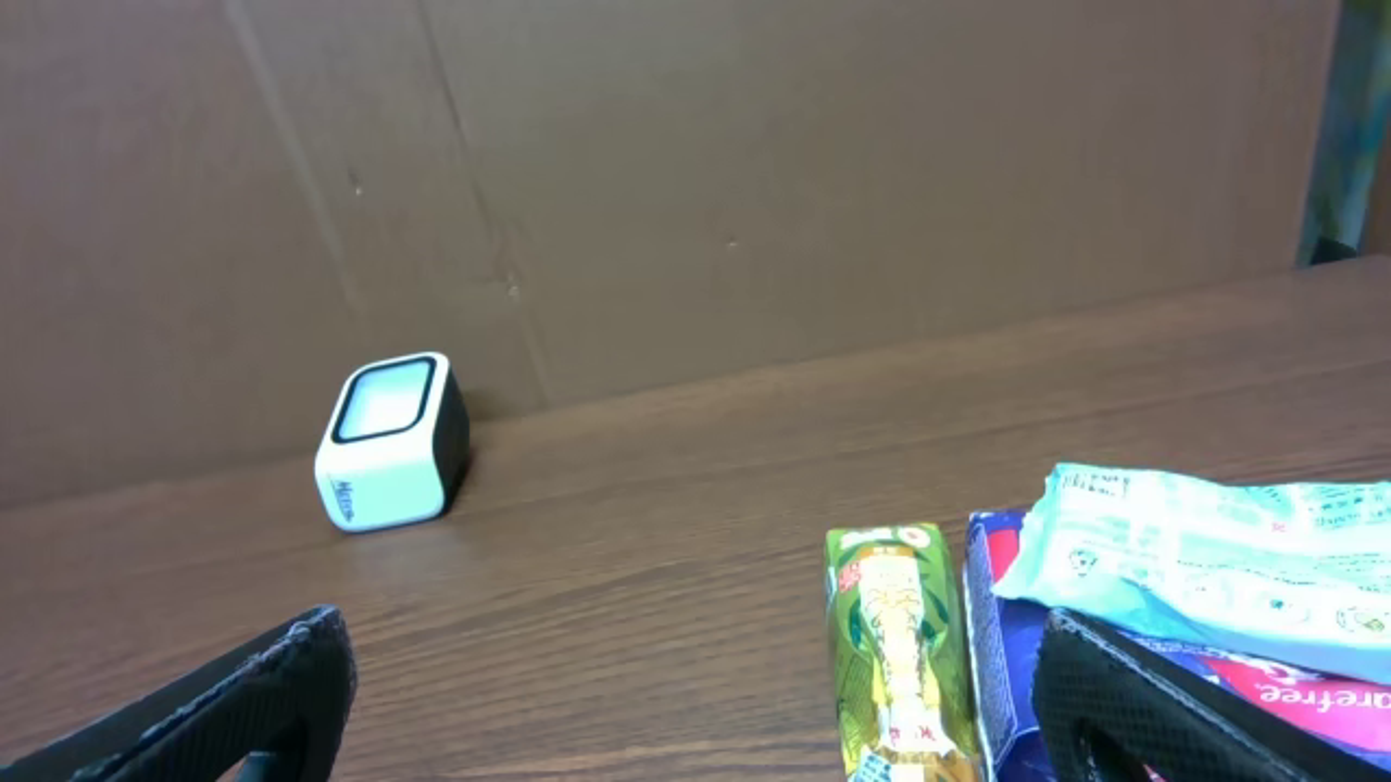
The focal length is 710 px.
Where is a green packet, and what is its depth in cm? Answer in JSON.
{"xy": [896, 628], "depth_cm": 27.4}
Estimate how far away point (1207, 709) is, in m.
0.066
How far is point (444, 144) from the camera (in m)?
0.571
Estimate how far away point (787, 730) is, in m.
0.294
